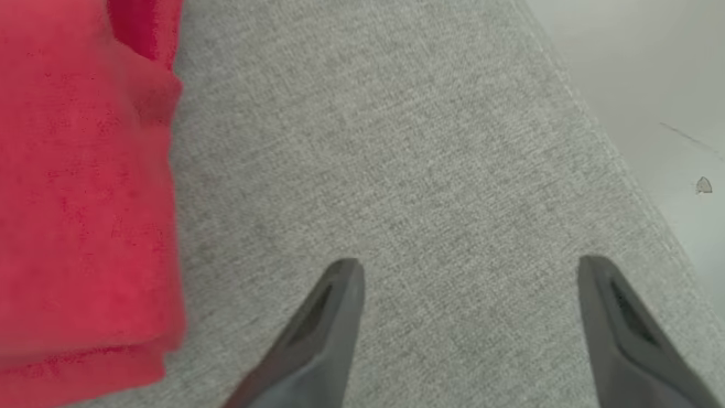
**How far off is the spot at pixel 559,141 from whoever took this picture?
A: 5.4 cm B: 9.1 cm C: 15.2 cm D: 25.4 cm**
C

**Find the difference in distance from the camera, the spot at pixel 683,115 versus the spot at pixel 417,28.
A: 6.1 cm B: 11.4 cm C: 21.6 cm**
A

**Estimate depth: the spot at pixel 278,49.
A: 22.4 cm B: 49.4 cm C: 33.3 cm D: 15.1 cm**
D

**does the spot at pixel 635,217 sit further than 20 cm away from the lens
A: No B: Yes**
A

